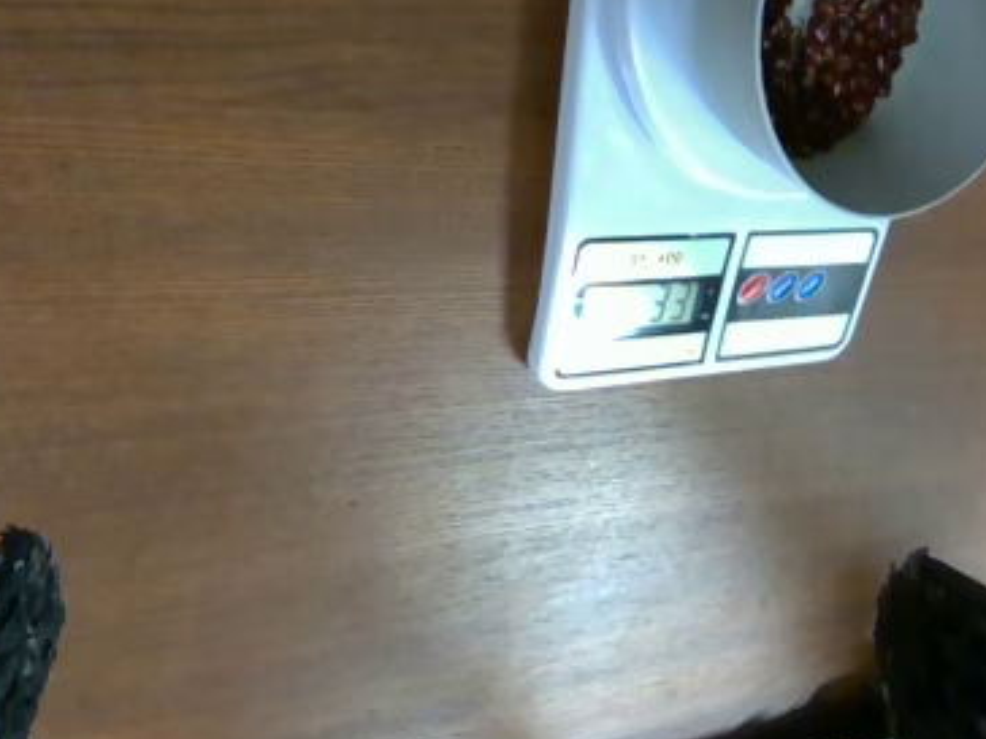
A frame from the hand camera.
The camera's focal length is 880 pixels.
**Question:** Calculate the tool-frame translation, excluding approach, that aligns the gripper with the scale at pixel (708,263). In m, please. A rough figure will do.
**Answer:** Right 0.08 metres; down 0.06 metres.

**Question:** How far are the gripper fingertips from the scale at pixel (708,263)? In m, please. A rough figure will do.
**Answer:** Roughly 0.25 metres.

